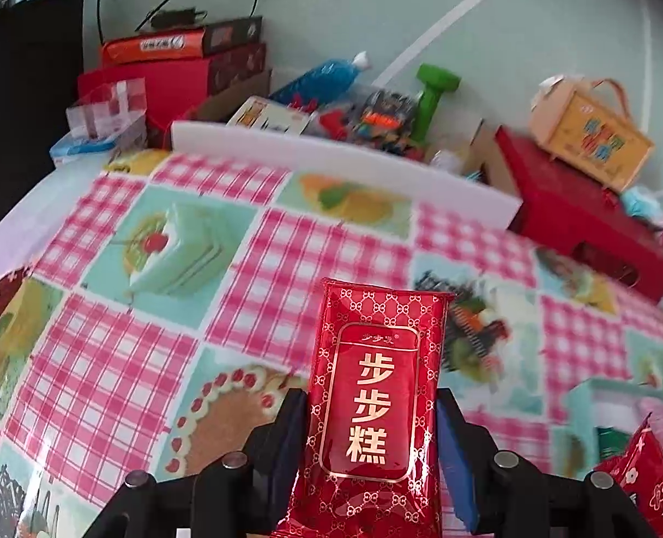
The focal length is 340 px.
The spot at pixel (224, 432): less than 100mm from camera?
no
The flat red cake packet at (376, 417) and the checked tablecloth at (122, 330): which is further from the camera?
the checked tablecloth
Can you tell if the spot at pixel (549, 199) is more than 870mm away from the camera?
no
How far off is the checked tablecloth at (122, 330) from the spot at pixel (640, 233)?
675mm
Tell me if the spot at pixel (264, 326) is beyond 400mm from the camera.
no
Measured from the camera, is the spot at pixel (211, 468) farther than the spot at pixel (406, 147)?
no
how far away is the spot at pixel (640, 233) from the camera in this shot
371mm
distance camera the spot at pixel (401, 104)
506mm
